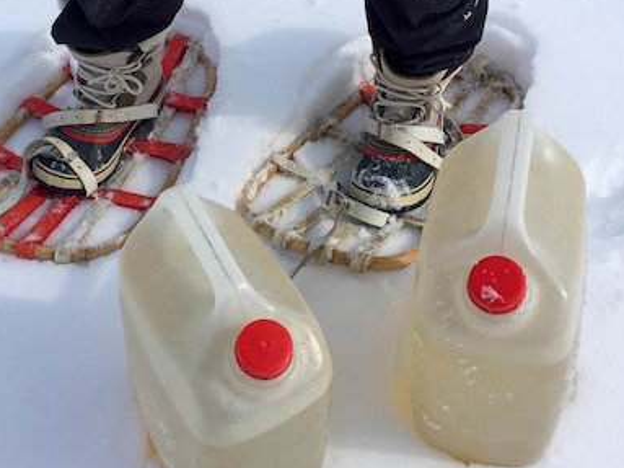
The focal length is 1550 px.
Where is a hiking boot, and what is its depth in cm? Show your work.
Location: (100, 116)
Opposite edges: (49, 186), (166, 30)
Span in pixels = sqrt((166 - 49)^2 + (186 - 30)^2) = 195 px
Actual span ≈ 26.3 cm
Depth = focal length * actual span / span in pixels = 1550 * 26.3 / 195 = 209.1 cm
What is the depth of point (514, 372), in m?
1.632
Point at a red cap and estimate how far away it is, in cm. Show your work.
Location: (264, 349)
Opposite edges: (258, 379), (269, 320)
Span in pixels = sqrt((269 - 258)^2 + (379 - 320)^2) = 60 px
Actual span ≈ 6.0 cm
Depth = focal length * actual span / span in pixels = 1550 * 6.0 / 60 = 155.0 cm
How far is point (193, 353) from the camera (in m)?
1.567
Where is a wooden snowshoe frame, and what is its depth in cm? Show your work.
Location: (321, 186)
Opposite edges: (263, 235), (514, 79)
Span in pixels = sqrt((514 - 263)^2 + (235 - 79)^2) = 296 px
Actual span ≈ 39.1 cm
Depth = focal length * actual span / span in pixels = 1550 * 39.1 / 296 = 204.7 cm
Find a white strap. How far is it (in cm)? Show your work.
Location: (100, 116)
Opposite edges: (43, 121), (158, 110)
Span in pixels = sqrt((158 - 43)^2 + (121 - 110)^2) = 116 px
Actual span ≈ 15.7 cm
Depth = focal length * actual span / span in pixels = 1550 * 15.7 / 116 = 209.8 cm
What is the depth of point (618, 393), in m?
1.820
